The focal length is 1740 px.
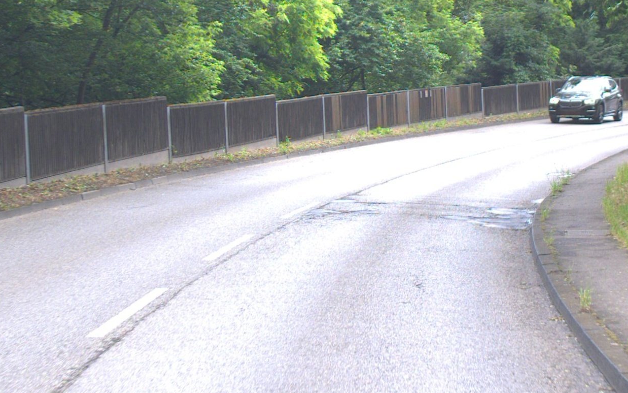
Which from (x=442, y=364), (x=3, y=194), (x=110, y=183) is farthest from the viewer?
(x=110, y=183)

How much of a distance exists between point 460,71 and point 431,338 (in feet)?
174

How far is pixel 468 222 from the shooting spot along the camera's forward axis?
23.4 meters

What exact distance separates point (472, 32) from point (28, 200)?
3622 centimetres

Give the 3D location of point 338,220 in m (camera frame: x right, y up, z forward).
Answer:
(0.33, -0.31, 23.08)

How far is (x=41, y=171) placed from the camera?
24520 mm

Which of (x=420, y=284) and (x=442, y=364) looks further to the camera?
(x=420, y=284)

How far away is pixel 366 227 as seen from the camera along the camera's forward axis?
2197cm

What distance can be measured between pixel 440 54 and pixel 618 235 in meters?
33.8

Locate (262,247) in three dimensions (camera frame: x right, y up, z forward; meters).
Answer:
(-0.57, -0.56, 19.12)

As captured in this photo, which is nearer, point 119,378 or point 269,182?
point 119,378

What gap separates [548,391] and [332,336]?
2435 mm

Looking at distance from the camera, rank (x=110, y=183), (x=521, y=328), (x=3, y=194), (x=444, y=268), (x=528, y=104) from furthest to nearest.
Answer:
(x=528, y=104)
(x=110, y=183)
(x=3, y=194)
(x=444, y=268)
(x=521, y=328)

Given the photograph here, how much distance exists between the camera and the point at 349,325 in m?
12.9

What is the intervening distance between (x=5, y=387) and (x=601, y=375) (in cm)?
358

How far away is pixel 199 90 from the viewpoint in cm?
3813

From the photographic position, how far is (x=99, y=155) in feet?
89.8

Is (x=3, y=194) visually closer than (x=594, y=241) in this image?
No

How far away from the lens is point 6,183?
2307cm

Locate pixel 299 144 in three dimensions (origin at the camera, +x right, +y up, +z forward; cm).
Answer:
(-34, 120, 4071)

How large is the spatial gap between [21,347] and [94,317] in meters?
1.69

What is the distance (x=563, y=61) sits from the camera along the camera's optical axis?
69.6 m

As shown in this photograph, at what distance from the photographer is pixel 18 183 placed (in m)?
23.6
